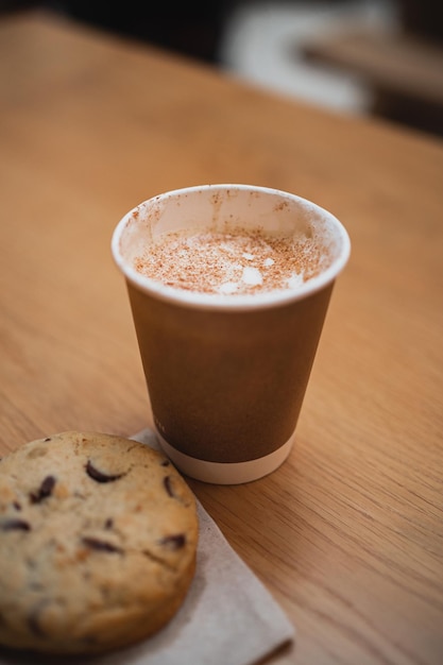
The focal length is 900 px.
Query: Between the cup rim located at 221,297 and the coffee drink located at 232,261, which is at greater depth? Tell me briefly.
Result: The coffee drink is further.
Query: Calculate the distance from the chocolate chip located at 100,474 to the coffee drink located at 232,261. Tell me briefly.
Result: Somewhere around 92 millimetres.
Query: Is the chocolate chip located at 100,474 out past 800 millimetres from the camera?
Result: No
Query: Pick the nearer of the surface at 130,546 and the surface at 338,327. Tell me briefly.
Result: That's the surface at 130,546.
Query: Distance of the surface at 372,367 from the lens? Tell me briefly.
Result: The camera is 394 millimetres from the surface at 372,367.
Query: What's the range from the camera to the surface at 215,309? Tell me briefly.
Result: 281 millimetres from the camera.
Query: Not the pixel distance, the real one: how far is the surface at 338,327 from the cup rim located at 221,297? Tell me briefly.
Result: roughly 145 millimetres
